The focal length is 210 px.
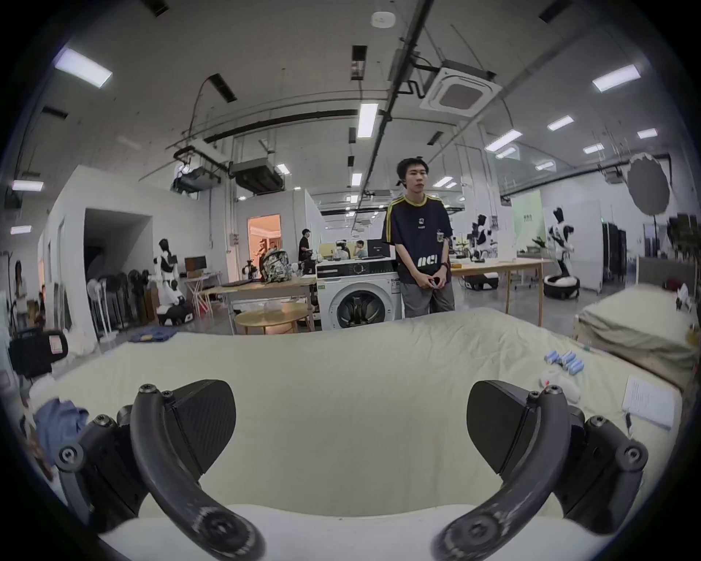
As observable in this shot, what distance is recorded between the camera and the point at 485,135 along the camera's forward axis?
4.895 metres

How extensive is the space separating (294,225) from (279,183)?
1415mm

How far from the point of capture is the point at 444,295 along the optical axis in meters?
1.264

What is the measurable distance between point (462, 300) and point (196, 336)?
3767mm

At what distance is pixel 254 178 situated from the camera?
4722 mm

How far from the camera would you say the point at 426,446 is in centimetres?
27.3

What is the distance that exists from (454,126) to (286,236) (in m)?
6.783

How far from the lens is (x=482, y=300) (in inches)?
120.26

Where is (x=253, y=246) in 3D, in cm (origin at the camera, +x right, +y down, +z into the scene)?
(-324.2, -114.7, 641.1)

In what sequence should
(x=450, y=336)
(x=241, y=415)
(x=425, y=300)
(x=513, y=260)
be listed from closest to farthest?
(x=241, y=415)
(x=450, y=336)
(x=425, y=300)
(x=513, y=260)

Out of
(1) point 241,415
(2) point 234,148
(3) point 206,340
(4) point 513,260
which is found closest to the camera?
(1) point 241,415

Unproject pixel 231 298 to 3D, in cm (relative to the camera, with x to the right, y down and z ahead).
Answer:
(-98.0, 14.4, 153.3)

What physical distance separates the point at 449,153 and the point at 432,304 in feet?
24.339

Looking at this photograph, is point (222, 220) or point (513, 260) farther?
point (222, 220)

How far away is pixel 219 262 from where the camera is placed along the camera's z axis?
5291 mm

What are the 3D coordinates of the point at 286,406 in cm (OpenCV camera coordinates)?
(-15.1, 29.7, 41.7)

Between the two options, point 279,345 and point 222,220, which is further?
point 222,220

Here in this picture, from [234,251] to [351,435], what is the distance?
21.795ft

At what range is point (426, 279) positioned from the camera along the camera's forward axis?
47.34 inches

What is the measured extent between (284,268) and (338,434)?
1.406m

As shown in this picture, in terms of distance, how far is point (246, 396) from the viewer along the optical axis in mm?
447

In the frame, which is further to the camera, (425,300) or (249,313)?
(249,313)

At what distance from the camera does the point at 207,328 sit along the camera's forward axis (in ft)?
9.167
